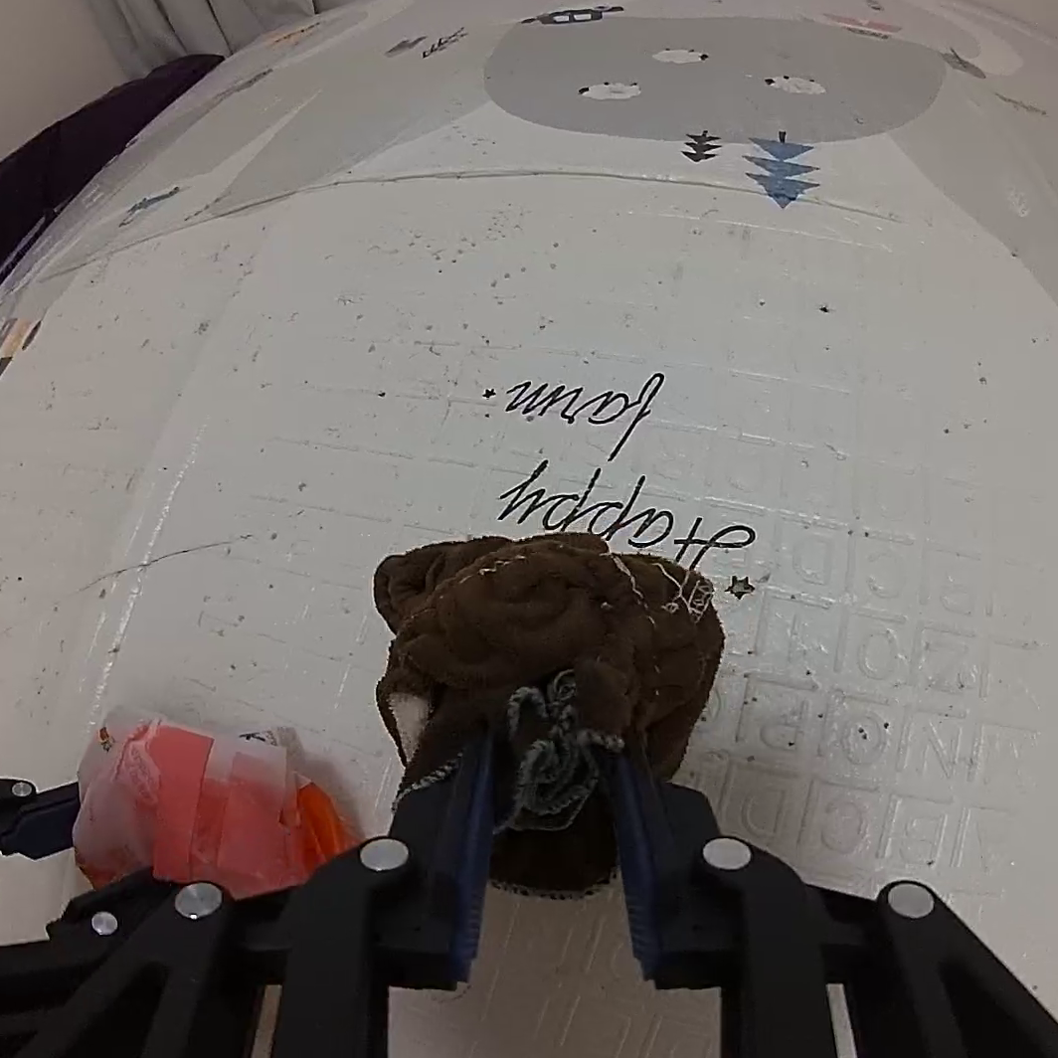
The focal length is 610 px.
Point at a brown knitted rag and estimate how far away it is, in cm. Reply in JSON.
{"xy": [561, 644], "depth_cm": 12.1}
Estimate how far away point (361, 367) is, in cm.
23.4
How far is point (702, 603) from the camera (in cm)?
13.5
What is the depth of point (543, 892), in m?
0.120
